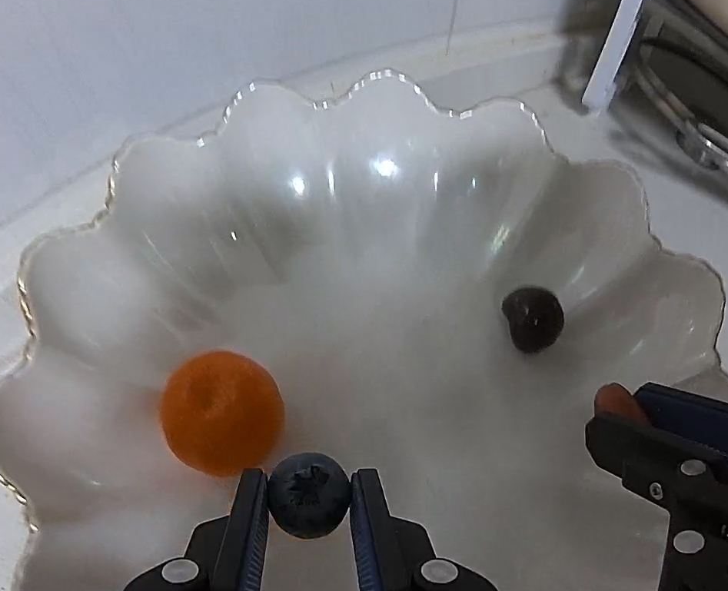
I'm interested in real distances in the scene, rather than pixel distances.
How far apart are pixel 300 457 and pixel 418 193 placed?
15.2 cm

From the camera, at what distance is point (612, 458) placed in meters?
0.123

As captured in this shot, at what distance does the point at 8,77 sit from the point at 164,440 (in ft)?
0.513

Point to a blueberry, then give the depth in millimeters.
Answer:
[310, 494], 107 millimeters

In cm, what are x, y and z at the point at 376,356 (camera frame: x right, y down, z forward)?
(0.5, 2.6, 20.5)

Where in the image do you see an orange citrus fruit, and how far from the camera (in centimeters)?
(221, 412), 14.9 centimeters

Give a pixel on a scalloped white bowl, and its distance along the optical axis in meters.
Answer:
(67,270), 0.152 meters

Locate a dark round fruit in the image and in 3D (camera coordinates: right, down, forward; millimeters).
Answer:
(531,320), at (73, 9, 198)

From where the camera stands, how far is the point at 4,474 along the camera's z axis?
0.346 ft

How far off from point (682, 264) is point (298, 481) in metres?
0.186

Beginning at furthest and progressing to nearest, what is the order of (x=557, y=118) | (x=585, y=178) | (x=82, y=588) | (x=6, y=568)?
(x=557, y=118), (x=585, y=178), (x=6, y=568), (x=82, y=588)

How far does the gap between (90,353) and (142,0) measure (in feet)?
0.465

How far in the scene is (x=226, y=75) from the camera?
200mm

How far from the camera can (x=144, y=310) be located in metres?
0.181

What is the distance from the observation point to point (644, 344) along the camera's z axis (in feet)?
0.613

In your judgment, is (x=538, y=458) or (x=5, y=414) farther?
(x=538, y=458)

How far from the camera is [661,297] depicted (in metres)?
0.185

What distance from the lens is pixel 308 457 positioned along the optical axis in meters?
0.116

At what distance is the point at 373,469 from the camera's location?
0.377 ft

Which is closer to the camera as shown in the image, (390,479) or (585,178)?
(390,479)

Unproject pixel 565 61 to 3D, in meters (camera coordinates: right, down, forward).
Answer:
(0.183, -0.214, 0.361)
